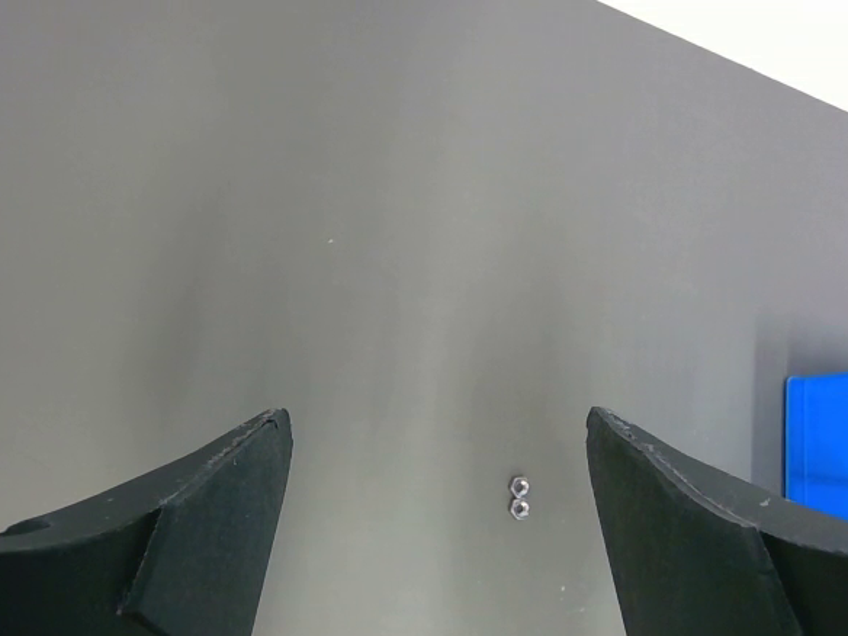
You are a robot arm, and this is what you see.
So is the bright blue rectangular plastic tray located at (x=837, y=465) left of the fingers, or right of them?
right

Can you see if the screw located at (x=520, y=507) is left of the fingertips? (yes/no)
no

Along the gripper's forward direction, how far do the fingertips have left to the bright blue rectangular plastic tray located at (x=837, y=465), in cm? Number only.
13.0

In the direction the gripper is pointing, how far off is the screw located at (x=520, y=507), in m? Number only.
0.087

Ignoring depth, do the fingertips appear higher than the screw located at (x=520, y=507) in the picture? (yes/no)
yes

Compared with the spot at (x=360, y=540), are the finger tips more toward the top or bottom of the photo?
top

